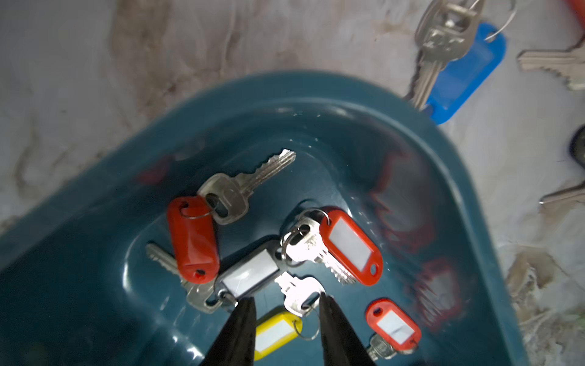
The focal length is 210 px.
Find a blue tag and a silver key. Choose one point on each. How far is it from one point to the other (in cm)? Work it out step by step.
Blue tag: pixel (466, 73), depth: about 9.8 cm
Silver key: pixel (232, 189), depth: about 10.3 cm
Gap across the image: about 12.4 cm
Depth gap = 10.3 - 9.8 = 0.5 cm
Straight-line distance = sqrt(gap across the image^2 + depth gap^2) = sqrt(12.4^2 + 0.5^2) = 12.4 cm
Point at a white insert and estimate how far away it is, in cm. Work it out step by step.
Pixel: (344, 238)
Edge pixels: (342, 253), (359, 237)
Size in pixels = sqrt((359 - 342)^2 + (253 - 237)^2) = 23 px
Real size: about 1.3 cm
Depth = focal length * real size / size in pixels = 210 * 1.3 / 23 = 11.9 cm
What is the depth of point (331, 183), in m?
0.11
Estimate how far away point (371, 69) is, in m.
0.10
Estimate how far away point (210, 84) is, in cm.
9.3
